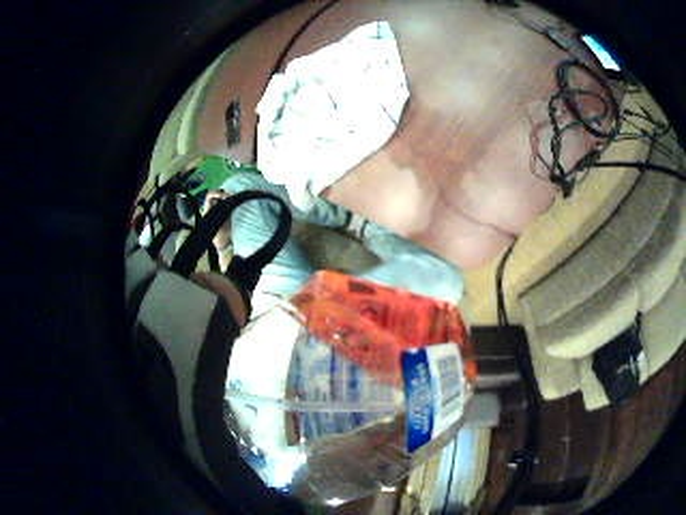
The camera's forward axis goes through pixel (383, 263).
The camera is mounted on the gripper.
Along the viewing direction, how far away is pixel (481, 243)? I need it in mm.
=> Its depth is about 285 mm.
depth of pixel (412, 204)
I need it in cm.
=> 28.0 cm from the camera.
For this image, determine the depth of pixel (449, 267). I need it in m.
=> The depth is 0.341 m.
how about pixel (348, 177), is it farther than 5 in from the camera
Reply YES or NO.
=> YES
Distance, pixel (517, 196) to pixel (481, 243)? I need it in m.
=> I get 0.113 m.
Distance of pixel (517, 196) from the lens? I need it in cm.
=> That's 20.9 cm.
